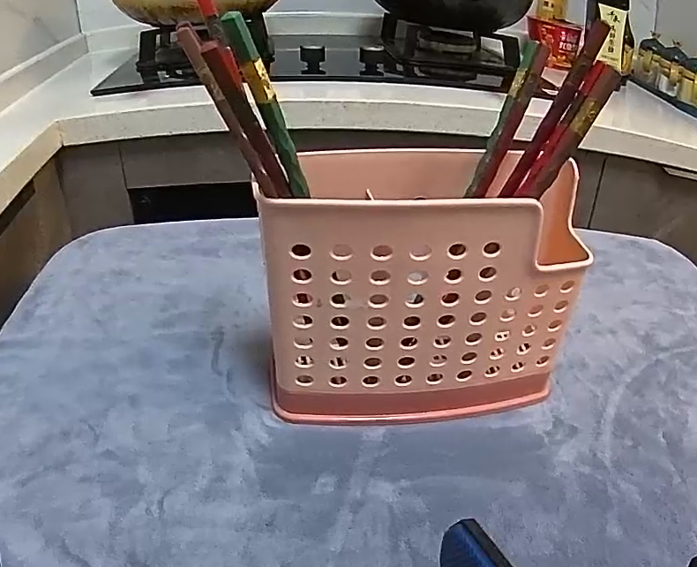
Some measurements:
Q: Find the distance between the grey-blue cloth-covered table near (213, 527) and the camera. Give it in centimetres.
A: Approx. 25 cm
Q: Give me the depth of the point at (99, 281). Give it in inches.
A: Approx. 17 in
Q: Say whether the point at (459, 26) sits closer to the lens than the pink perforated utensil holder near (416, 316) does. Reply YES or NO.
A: NO
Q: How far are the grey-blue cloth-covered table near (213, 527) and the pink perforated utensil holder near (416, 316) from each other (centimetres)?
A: Approx. 15 cm
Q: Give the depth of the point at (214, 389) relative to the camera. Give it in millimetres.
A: Approx. 336 mm
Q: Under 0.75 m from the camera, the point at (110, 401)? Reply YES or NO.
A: YES
